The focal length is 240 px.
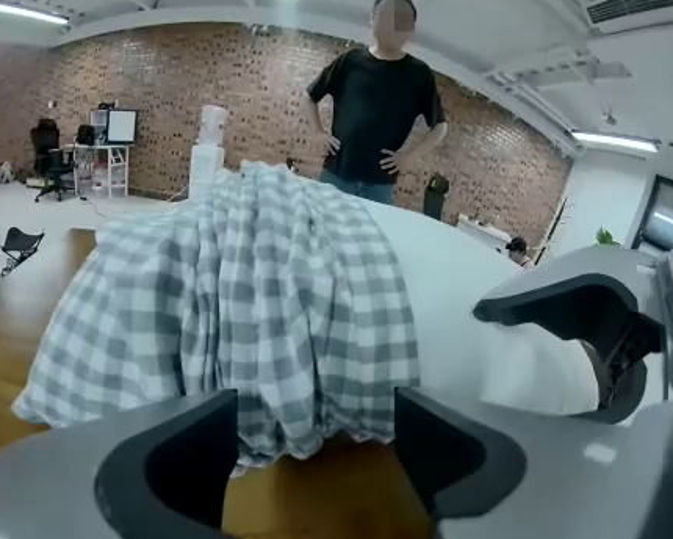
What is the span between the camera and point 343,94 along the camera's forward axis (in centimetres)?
99.8

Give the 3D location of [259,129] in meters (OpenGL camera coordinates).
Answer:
(-0.915, 1.716, -2.563)

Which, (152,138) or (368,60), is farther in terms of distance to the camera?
(152,138)

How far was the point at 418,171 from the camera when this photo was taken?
3.016 metres

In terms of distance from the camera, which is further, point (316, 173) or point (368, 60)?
point (316, 173)

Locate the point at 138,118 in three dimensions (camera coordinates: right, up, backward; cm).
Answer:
(-254.6, 202.7, -220.7)

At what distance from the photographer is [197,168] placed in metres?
2.290

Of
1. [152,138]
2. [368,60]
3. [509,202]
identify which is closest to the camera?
[368,60]

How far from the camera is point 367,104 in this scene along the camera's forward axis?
0.966 m

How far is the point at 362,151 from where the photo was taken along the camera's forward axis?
3.438 ft

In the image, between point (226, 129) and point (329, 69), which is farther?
point (226, 129)

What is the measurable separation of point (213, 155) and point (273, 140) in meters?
0.757

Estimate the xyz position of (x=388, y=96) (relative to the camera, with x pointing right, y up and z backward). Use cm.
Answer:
(24.9, 78.8, -94.6)

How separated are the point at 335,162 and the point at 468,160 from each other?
9.451 ft

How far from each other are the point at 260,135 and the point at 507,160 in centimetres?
356.8

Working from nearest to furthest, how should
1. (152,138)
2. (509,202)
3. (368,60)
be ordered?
(368,60), (152,138), (509,202)

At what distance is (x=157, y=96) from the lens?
2149 mm

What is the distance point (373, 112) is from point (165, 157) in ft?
9.641

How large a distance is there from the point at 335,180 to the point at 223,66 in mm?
2634

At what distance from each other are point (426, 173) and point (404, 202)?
0.507 meters

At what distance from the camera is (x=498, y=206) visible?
3354mm

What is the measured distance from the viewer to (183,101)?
2.253 metres

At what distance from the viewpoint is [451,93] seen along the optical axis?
2611mm
